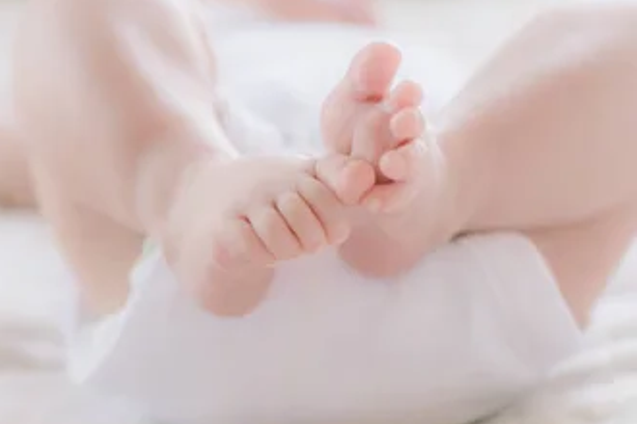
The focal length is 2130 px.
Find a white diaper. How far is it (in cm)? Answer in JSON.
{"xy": [329, 307], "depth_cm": 82.9}
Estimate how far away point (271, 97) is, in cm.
98.8
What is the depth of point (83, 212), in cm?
90.4
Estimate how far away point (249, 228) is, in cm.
77.8
